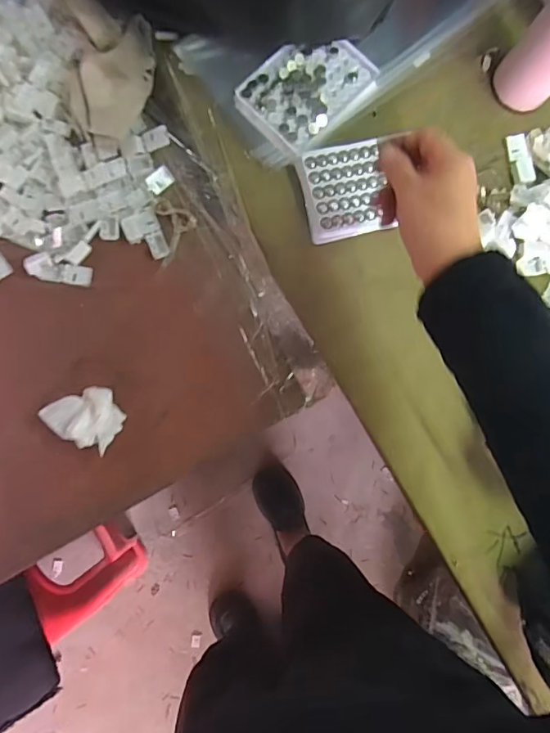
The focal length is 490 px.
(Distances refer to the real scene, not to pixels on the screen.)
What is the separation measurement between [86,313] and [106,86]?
227 mm

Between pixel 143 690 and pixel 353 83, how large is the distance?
1338 millimetres

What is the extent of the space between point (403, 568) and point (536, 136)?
3.317ft

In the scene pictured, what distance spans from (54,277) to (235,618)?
2.996ft

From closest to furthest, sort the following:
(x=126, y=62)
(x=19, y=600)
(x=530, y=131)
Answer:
(x=126, y=62) < (x=530, y=131) < (x=19, y=600)

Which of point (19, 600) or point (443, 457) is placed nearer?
point (443, 457)

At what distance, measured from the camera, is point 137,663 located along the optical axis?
1.178m

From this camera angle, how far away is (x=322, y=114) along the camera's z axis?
0.505m

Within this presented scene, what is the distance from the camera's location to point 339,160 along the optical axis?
1.634ft

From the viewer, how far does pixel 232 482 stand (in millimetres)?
1248

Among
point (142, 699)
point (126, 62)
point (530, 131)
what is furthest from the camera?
point (142, 699)

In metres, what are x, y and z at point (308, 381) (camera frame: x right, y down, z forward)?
(0.037, 0.017, 0.537)

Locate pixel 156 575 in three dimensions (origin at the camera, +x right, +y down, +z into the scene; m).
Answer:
(-0.283, 0.501, 1.175)

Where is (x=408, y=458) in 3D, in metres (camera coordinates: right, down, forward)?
(0.136, 0.094, 0.499)

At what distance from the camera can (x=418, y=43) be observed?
1.764ft

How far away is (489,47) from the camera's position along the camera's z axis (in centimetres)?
53.7

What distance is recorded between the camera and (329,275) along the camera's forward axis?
19.90 inches

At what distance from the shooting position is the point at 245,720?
1.049 m

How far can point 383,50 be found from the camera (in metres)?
0.544

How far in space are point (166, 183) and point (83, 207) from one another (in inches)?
3.56

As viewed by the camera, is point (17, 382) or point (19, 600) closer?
point (17, 382)

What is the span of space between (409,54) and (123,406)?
48.7cm
